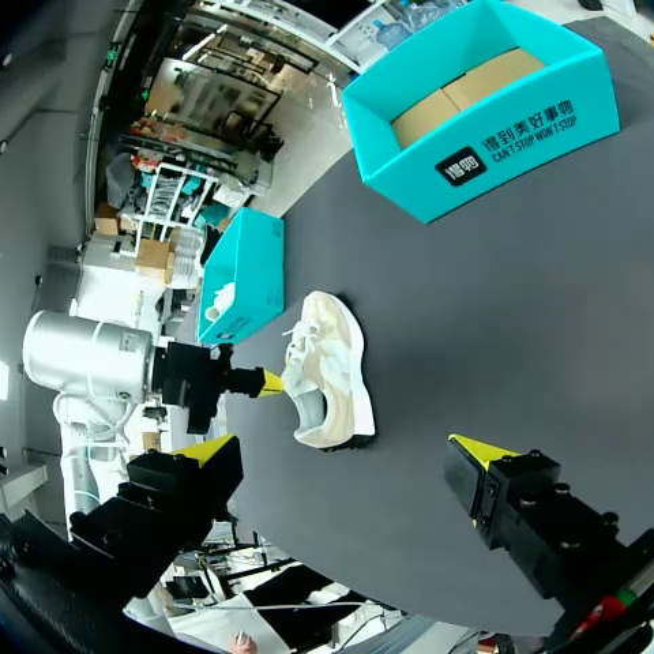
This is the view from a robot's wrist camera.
Suppose a toy car drives from the shoebox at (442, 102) straight to the photo's right side. Does it have to cross the middle of the photo?
no

A curtain drawn sideways across the camera's view hides the shoebox sooner than the shoe. Was it drawn from the right or left?
right

Cutting away the image from the bottom up, is the shoe gone before the shoebox?
yes

If the photo is trimmed a little at a time from the bottom, which of the shoebox or the shoe gets cut off first?
the shoe

If a spotlight crossed the photo starting at the right edge, would it light the box at (151, 265) before or after lighting the centre?
after

